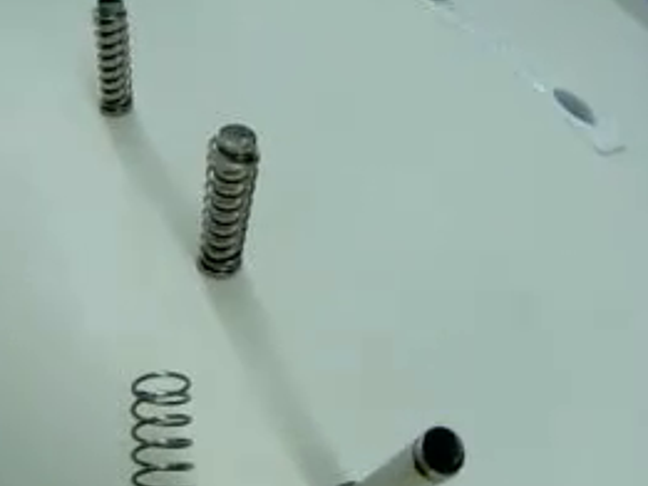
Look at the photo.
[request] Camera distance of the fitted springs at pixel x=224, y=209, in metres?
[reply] Approximately 0.159 m
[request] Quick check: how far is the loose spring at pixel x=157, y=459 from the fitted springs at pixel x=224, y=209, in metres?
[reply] Approximately 0.078 m
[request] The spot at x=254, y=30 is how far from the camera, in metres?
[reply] Approximately 0.310 m
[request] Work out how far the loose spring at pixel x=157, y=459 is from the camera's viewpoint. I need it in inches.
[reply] Approximately 5.3 in
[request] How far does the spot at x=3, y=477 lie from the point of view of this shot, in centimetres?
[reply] Approximately 11.6 cm
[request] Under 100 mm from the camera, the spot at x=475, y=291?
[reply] No
